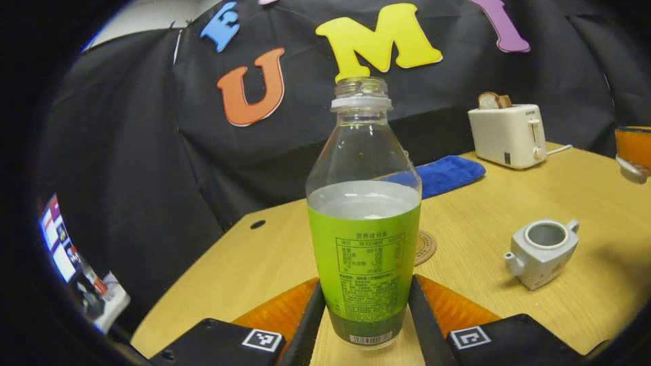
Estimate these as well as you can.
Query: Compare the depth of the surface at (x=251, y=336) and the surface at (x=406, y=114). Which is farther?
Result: surface at (x=406, y=114)
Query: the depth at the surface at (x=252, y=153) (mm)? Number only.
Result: 724
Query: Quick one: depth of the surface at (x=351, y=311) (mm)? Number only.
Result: 99
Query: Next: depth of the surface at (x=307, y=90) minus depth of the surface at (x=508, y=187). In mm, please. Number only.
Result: 326
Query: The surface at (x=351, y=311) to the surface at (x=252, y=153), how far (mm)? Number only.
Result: 706
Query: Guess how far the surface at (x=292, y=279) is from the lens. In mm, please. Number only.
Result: 293
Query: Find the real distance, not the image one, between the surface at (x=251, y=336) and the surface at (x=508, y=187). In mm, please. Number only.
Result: 442
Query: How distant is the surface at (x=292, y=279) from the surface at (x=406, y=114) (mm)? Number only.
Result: 542
